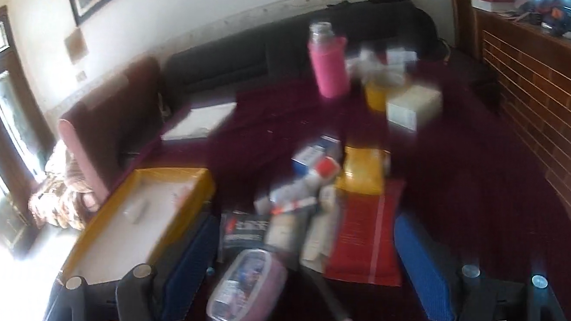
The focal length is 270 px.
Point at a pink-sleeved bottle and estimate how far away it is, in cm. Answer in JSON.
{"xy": [327, 49], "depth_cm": 57.1}
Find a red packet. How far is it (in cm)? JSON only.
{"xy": [363, 256], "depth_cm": 26.2}
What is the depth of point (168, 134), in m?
0.71
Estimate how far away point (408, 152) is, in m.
0.41
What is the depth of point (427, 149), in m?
0.40
